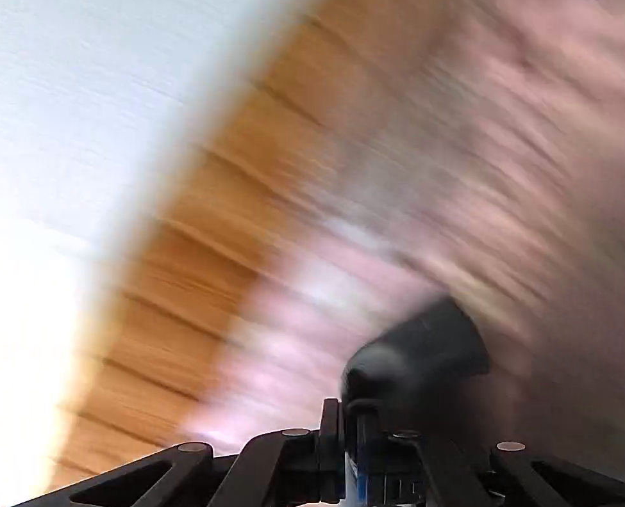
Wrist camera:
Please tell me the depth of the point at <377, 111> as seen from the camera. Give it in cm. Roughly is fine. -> 47 cm.
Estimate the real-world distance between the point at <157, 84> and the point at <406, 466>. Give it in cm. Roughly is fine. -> 44 cm.
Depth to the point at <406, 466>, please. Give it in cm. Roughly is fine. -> 9 cm.
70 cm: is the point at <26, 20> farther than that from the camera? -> Nope.
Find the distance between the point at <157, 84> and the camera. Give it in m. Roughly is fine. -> 0.44 m.
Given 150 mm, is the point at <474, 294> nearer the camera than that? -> Nope.
